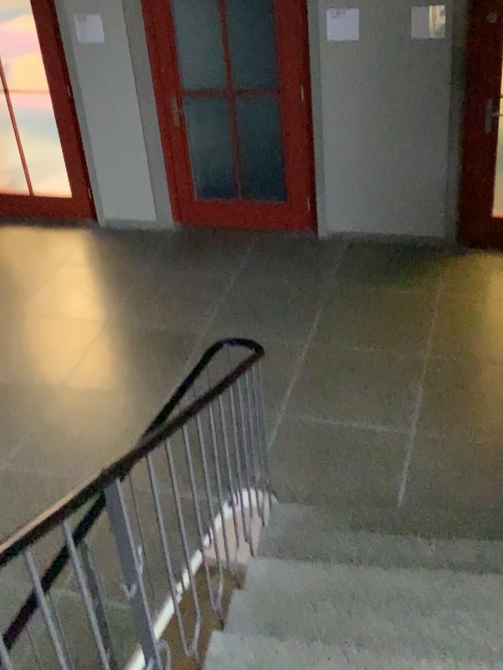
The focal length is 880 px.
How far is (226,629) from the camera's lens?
303cm

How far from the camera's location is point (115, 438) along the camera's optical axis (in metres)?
4.77

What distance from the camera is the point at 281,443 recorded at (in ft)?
15.7

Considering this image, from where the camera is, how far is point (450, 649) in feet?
9.54

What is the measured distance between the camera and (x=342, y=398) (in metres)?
5.03

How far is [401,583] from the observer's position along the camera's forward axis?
342 centimetres

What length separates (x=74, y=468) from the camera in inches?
183

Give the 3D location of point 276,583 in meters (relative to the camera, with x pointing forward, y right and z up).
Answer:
(3.41, 0.09, -0.93)

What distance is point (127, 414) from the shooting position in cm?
492

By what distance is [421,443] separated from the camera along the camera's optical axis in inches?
184
